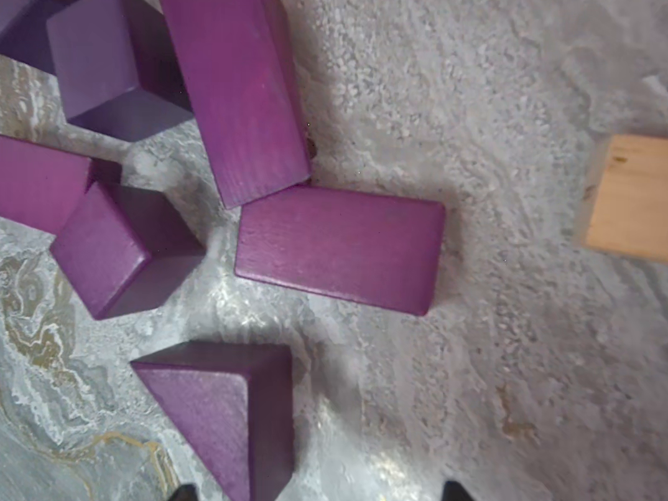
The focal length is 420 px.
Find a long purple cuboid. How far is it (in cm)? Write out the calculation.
Position in the image: (326, 241)
Edges: (239, 229), (438, 260)
Span in pixels = sqrt((438 - 239)^2 + (260 - 229)^2) = 201 px
Physical span ≈ 5.8 cm
Distance from the camera = focal length * physical span / span in pixels = 420 * 5.8 / 201 = 12.1 cm
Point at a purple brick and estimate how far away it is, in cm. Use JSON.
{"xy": [222, 7], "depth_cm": 11.6}
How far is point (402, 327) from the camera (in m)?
0.13
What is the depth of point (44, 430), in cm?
18.0
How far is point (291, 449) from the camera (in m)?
0.14
